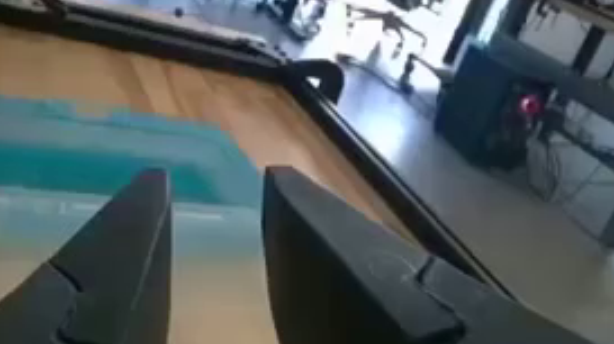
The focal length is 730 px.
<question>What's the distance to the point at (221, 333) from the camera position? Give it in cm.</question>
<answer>The point at (221, 333) sits about 39.6 cm away.</answer>
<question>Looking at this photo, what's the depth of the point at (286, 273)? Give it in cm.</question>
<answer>Its depth is about 9.7 cm.</answer>
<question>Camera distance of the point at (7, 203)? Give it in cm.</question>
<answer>It's about 39.3 cm away.</answer>
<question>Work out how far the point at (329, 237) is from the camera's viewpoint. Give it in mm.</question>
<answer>Its depth is about 84 mm.</answer>
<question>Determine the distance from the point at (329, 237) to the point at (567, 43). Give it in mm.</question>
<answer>3848 mm</answer>
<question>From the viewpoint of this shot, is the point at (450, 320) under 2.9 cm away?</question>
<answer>No</answer>
